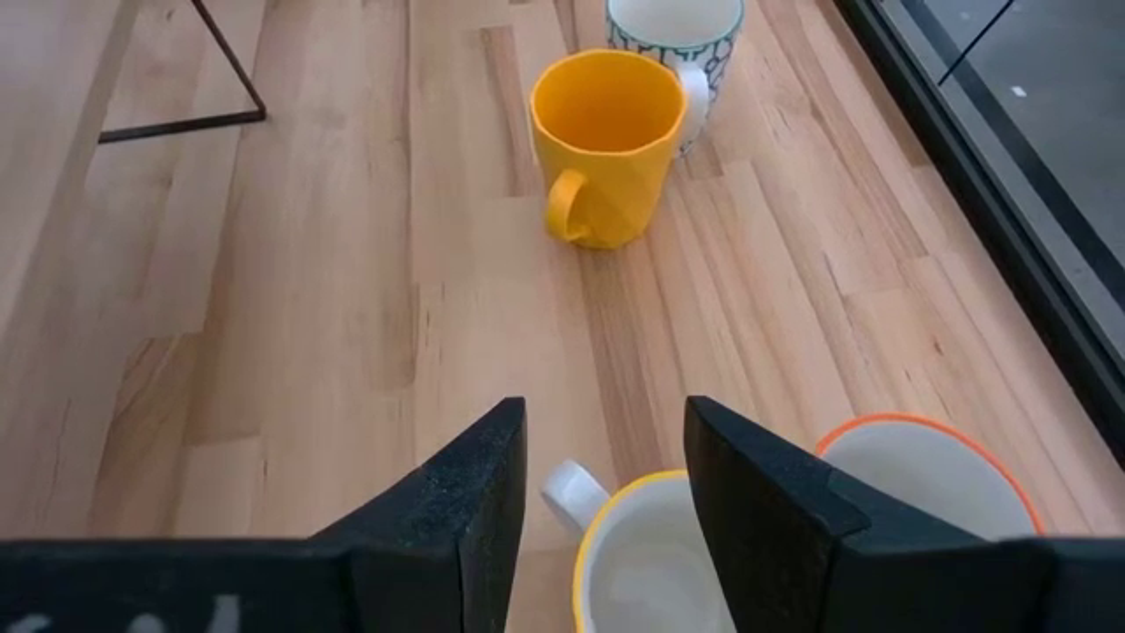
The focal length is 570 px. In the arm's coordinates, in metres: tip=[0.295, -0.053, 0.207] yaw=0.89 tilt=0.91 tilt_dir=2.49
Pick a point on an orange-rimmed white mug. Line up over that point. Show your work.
Orange-rimmed white mug: pixel (900, 451)
Going straight down, the gripper lands at: (604, 533)
Gap right in the picture ≈ 0.121 m
Gap up in the picture ≈ 0.034 m
Picture right, in the arm's axes = (cos(yaw), sin(yaw)) = (cos(0.89), sin(0.89)) = (0.629, 0.777)
Picture up, in the arm's axes = (-sin(yaw), cos(yaw)) = (-0.777, 0.629)
Move = gap right × picture right + gap up × picture up = 0.121 × (0.629, 0.777) + 0.034 × (-0.777, 0.629) = (0.050, 0.115) m
Goal = tip + move = (0.295, -0.053) + (0.050, 0.115) = (0.345, 0.062) m
Length of the move = √(0.050² + 0.115²) = 0.125 m
Lined up before moving (within 0.02 m)? 0.125 ≥ 0.02, so no
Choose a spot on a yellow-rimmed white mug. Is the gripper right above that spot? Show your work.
Yellow-rimmed white mug: pixel (645, 581)
Going straight down, the gripper lands at: (604, 533)
Gap right in the picture ≈ 0.021 m
Gap up in the picture ≈ -0.008 m
Picture right, in the arm's axes = (cos(yaw), sin(yaw)) = (cos(0.89), sin(0.89)) = (0.629, 0.777)
Picture up, in the arm's axes = (-sin(yaw), cos(yaw)) = (-0.777, 0.629)
Move = gap right × picture right + gap up × picture up = 0.021 × (0.629, 0.777) + (-0.008) × (-0.777, 0.629) = (0.019, 0.011) m
Goal = tip + move = (0.295, -0.053) + (0.019, 0.011) = (0.314, -0.042) m
Length of the move = √(0.019² + 0.011²) = 0.022 m
Lined up (within 0.02 m)? 0.022 ≥ 0.02, so no
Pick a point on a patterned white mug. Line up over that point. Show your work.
Patterned white mug: pixel (681, 32)
Going straight down, the gripper lands at: (604, 533)
Gap right in the picture ≈ 0.056 m
Gap up in the picture ≈ 0.288 m
Picture right, in the arm's axes = (cos(yaw), sin(yaw)) = (cos(0.89), sin(0.89)) = (0.629, 0.777)
Picture up, in the arm's axes = (-sin(yaw), cos(yaw)) = (-0.777, 0.629)
Move = gap right × picture right + gap up × picture up = 0.056 × (0.629, 0.777) + 0.288 × (-0.777, 0.629) = (-0.189, 0.225) m
Goal = tip + move = (0.295, -0.053) + (-0.189, 0.225) = (0.106, 0.172) m
Length of the move = √((-0.189)² + 0.225²) = 0.294 m
Lined up before moving (within 0.02 m)? 0.294 ≥ 0.02, so no
